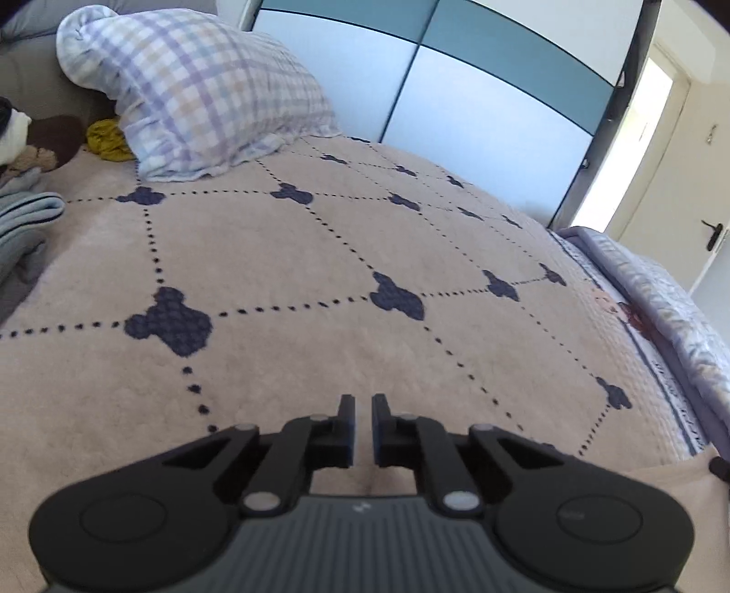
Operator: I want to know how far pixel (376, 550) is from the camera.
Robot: Close to 1.9 inches.
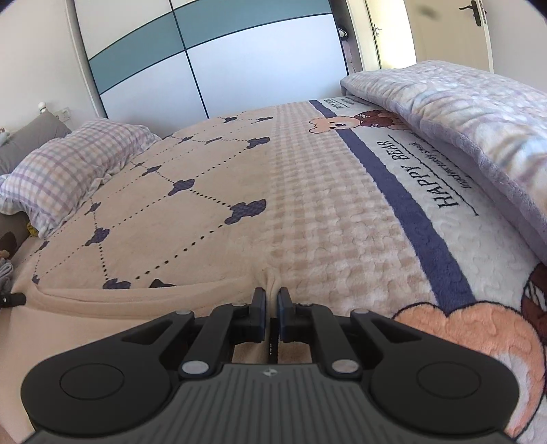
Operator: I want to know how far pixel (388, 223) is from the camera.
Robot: Close to 9.3 inches.
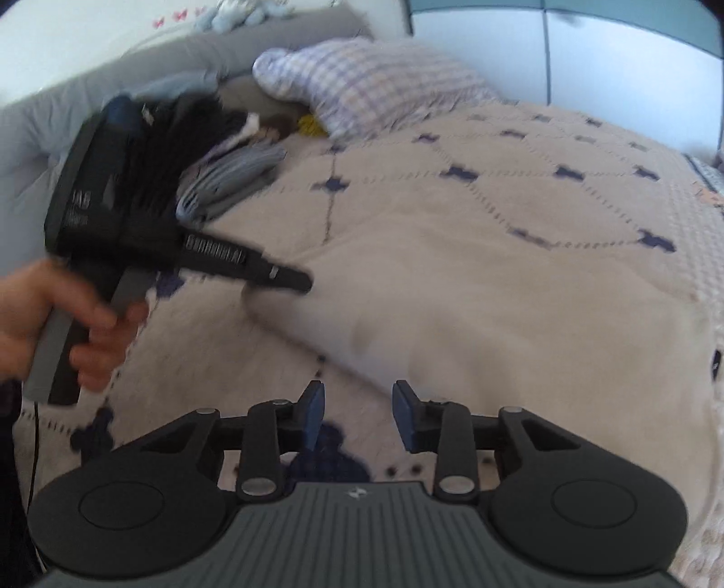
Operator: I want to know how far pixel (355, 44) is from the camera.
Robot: Close to 27.0 inches.
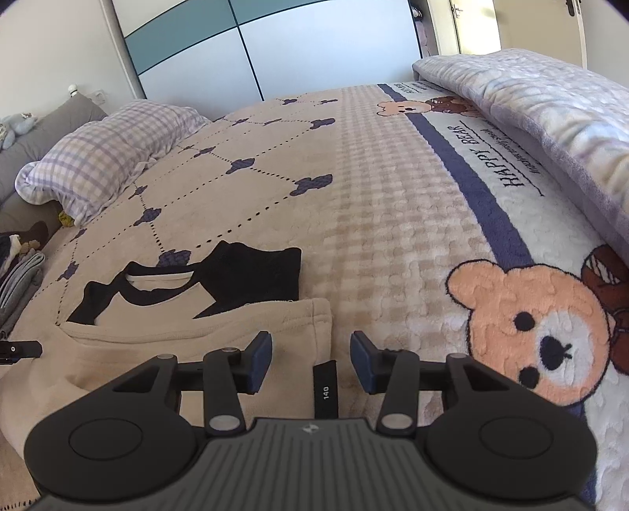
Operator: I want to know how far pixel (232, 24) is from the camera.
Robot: Close to 42.5 inches.
